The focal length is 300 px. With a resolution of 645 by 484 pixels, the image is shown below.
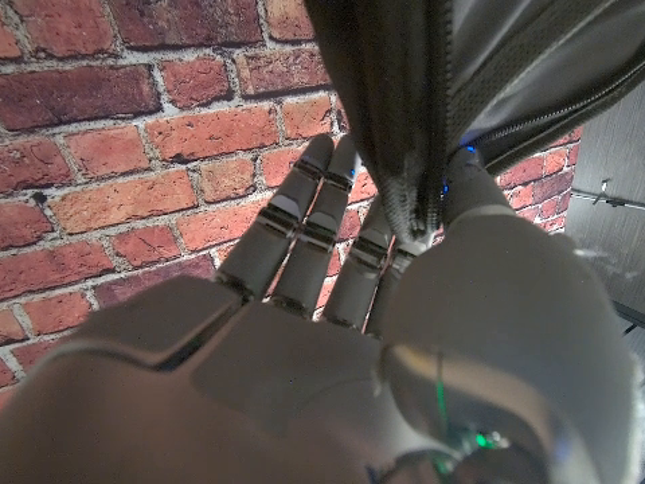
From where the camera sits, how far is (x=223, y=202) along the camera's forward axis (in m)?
0.55

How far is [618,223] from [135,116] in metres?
2.21

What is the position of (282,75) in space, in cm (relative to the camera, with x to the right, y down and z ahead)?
(-6.1, -25.1, 51.4)

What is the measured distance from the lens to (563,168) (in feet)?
2.68

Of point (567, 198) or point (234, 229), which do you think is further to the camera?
point (567, 198)

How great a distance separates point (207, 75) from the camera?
1.598 ft

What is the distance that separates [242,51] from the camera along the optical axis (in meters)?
0.49

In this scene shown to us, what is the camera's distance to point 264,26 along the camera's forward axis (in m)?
0.49

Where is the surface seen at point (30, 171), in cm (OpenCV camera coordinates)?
(-39.6, -8.8, 47.6)

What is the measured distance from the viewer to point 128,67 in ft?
1.51

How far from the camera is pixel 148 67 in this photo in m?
0.47

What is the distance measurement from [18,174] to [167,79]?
0.756 ft

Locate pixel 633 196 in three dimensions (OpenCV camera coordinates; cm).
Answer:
(168.0, -22.6, 140.4)

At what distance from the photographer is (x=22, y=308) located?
0.53 m

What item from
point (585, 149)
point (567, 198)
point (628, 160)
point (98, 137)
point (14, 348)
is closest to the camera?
point (98, 137)

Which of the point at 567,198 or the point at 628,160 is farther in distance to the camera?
the point at 628,160

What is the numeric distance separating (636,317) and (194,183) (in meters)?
2.35

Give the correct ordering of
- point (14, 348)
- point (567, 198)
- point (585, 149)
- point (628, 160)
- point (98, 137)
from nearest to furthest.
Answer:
point (98, 137) → point (14, 348) → point (567, 198) → point (628, 160) → point (585, 149)

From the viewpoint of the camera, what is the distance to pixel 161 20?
1.488 ft

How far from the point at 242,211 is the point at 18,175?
0.941ft

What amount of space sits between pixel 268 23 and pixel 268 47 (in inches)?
1.19

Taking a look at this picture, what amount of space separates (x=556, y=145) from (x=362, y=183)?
0.62 metres

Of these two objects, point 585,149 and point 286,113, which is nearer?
point 286,113
